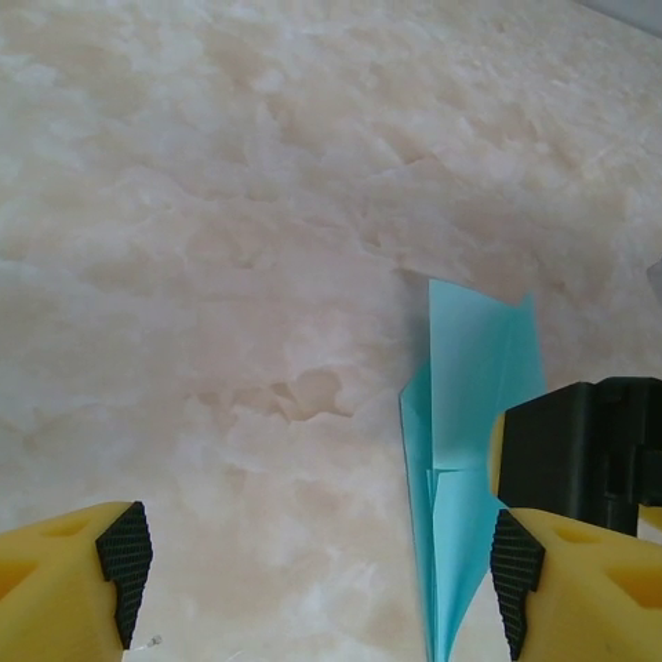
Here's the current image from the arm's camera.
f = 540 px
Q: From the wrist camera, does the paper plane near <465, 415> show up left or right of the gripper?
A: Right
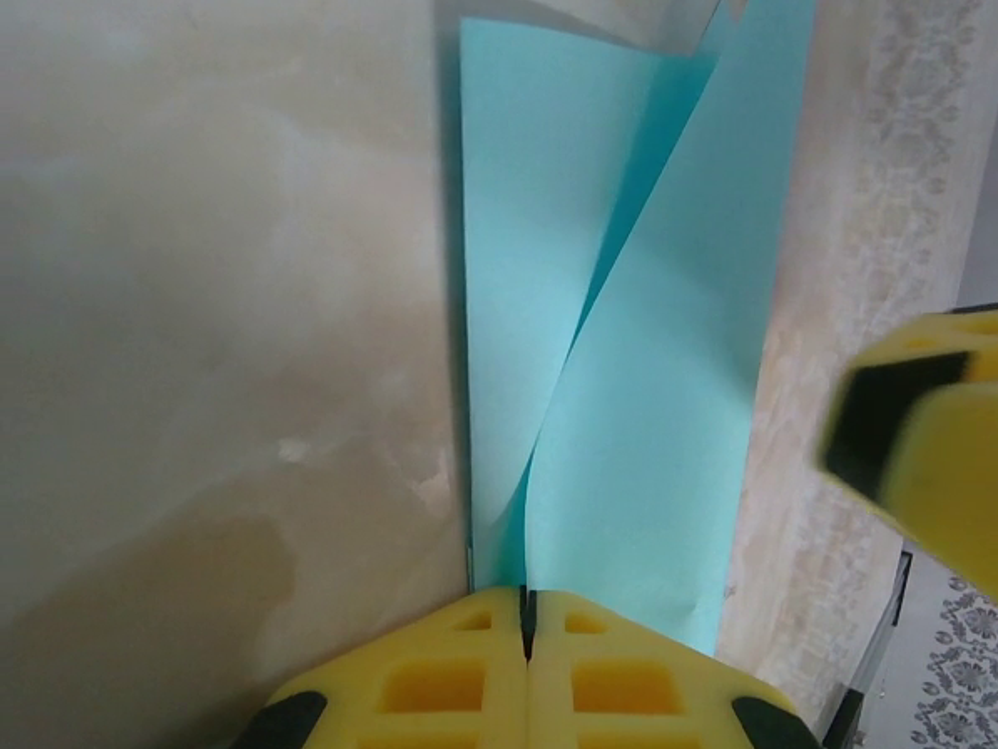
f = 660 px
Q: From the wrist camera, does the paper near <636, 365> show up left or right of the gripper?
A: Right
